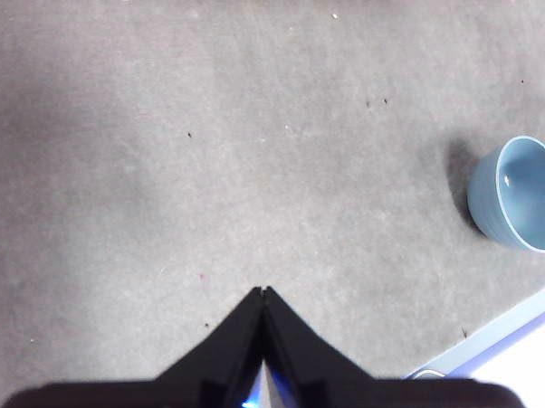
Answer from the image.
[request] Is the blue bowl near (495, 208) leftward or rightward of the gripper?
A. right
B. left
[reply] A. right
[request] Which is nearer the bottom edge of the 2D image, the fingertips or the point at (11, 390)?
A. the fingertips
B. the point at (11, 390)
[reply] B. the point at (11, 390)
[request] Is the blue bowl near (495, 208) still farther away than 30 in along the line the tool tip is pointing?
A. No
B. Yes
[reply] A. No
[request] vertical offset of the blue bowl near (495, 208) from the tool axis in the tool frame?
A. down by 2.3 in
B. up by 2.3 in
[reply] A. down by 2.3 in
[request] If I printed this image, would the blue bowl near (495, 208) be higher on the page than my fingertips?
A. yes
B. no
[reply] A. yes
